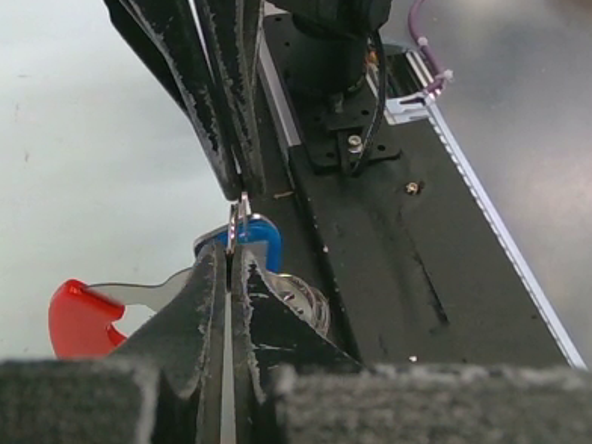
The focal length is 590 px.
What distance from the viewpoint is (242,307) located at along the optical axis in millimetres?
103

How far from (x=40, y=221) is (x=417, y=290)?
0.863ft

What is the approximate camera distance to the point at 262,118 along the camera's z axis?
496mm

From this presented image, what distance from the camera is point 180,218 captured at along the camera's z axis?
416 mm

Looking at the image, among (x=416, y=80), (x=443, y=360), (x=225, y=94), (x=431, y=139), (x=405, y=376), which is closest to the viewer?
(x=405, y=376)

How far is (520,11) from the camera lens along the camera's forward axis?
58.4 centimetres

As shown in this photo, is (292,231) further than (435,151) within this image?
No

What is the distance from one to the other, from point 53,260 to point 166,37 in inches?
11.50

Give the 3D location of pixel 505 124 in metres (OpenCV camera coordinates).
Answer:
(0.165, -0.078, 0.484)

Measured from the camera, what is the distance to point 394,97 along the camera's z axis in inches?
19.62

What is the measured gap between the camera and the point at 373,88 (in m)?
0.494

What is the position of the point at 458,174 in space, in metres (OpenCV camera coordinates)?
(0.118, -0.035, 0.446)

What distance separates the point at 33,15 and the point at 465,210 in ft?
1.473

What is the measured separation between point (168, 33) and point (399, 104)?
1.231 feet

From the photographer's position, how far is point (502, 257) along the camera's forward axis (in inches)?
15.82

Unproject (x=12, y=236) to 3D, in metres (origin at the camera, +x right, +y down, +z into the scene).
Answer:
(-0.199, 0.010, 0.398)

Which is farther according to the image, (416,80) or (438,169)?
(416,80)

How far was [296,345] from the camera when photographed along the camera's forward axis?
0.087 metres

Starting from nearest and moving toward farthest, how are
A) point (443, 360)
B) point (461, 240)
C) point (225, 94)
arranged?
point (225, 94) → point (443, 360) → point (461, 240)

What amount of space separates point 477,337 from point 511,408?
0.349 metres

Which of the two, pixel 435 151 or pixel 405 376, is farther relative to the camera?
pixel 435 151

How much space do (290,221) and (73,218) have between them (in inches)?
6.14

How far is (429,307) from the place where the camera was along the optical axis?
0.377 meters
